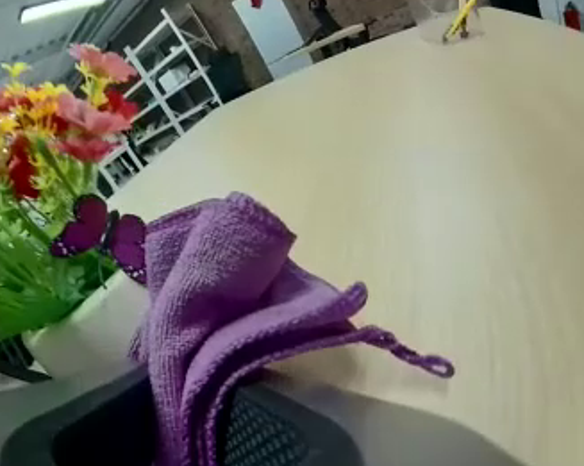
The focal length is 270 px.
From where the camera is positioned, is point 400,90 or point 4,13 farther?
point 4,13

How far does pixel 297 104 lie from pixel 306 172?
1.111 feet

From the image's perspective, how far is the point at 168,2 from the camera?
315.5 cm

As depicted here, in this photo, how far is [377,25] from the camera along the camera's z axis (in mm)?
3006

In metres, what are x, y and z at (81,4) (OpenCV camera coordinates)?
(-2.167, -2.786, 1.904)

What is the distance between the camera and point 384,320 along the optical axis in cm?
16.3

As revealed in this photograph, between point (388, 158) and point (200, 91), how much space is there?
467.5 centimetres

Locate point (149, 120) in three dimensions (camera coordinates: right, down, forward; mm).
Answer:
(-2553, -2184, 4348)

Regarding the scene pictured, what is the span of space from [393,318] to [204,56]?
4663 mm

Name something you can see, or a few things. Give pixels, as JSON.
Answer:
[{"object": "purple cloth", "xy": [224, 311]}]

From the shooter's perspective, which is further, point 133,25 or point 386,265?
point 133,25

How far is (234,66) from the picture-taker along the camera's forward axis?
10.177 ft

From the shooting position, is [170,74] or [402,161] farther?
[170,74]

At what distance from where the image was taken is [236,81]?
322.7cm

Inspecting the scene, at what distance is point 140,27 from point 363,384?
5.531m

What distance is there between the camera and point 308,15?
10.101 ft

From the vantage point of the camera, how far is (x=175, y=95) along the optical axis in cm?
416.8

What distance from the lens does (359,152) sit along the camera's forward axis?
0.326 m
